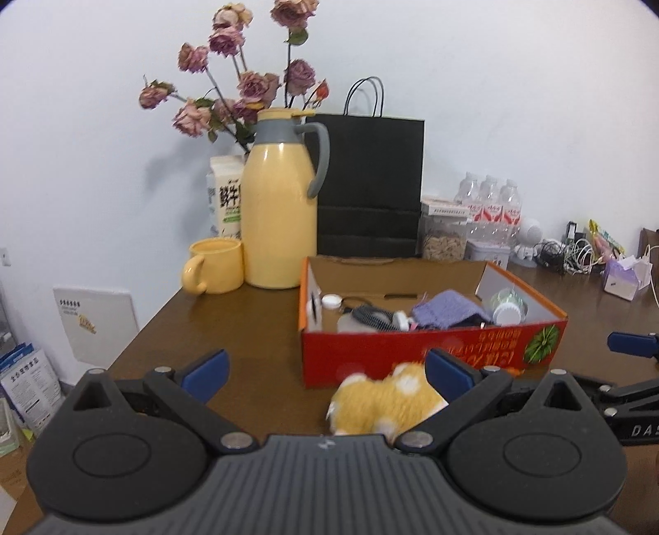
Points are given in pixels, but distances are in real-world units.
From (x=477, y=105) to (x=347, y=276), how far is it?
1.933 ft

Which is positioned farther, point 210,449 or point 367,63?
point 367,63

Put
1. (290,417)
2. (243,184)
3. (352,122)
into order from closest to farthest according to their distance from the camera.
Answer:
(290,417)
(243,184)
(352,122)

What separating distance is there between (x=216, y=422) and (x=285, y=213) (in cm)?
45.6

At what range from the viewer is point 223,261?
1.638 feet

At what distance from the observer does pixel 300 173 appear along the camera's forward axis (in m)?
0.49

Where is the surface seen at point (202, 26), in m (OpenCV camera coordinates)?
(-0.335, -0.667, 0.571)

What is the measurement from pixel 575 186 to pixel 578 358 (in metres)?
0.69

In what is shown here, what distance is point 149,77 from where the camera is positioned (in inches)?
24.17

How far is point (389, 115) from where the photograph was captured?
2.185 feet

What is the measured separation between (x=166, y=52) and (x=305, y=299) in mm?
804

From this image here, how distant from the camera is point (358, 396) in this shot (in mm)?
217

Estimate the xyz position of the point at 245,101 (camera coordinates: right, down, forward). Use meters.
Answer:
(-0.146, -0.309, 0.471)

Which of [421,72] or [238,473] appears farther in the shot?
[421,72]

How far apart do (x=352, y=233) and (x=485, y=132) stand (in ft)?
1.51

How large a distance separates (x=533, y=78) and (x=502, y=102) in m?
0.16

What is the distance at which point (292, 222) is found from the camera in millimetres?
506

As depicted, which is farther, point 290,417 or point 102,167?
point 102,167

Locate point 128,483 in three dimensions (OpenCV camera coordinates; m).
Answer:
(-0.037, 0.039, 0.038)

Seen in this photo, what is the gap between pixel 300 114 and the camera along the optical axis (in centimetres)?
46.1

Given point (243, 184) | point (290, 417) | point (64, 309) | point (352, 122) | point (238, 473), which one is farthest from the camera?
point (64, 309)

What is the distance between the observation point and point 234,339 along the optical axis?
38.5 cm

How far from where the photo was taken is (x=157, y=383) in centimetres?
8.0
